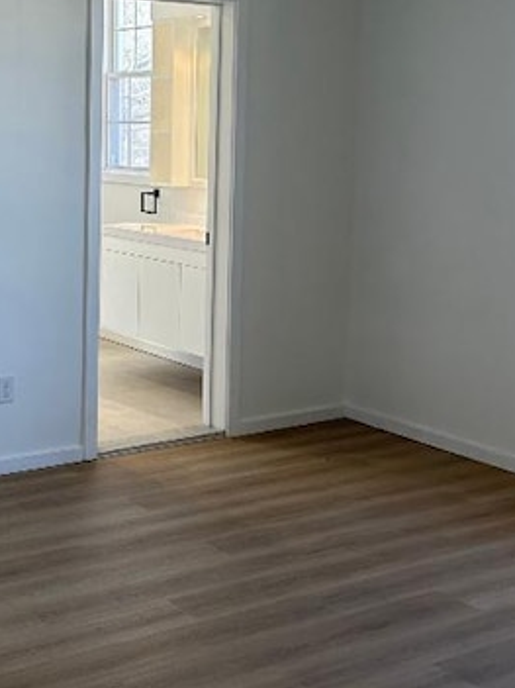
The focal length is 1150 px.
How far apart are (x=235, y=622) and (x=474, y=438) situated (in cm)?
225

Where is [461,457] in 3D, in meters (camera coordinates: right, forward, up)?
(0.95, 5.66, -0.53)

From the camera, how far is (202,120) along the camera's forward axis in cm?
729

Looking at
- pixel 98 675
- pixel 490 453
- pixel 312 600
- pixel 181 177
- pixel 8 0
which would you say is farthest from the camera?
pixel 181 177

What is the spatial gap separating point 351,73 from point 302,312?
1.27 metres

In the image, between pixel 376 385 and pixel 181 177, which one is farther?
pixel 181 177

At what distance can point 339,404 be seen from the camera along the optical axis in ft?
20.6

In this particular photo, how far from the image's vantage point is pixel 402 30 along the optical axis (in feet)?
18.8

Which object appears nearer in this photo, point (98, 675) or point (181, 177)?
point (98, 675)

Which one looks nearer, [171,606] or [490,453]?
[171,606]

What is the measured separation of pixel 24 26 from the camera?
4.68 m

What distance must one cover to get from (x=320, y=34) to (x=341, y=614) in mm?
3115

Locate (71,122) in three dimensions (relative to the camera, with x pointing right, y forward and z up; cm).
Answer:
(-81, 491, 97)

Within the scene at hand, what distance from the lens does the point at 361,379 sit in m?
6.20

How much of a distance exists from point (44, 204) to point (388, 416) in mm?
2201

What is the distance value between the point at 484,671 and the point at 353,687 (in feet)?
1.37

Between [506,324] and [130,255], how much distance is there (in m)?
2.63

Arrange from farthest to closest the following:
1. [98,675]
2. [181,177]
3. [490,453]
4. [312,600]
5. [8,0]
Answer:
[181,177] > [490,453] > [8,0] > [312,600] > [98,675]

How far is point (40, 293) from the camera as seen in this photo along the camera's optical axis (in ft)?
16.3

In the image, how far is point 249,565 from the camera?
4188 millimetres

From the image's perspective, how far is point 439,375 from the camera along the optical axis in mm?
5762

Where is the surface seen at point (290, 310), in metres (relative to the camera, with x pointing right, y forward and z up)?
(0.16, 5.94, 0.18)

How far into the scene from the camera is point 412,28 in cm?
569
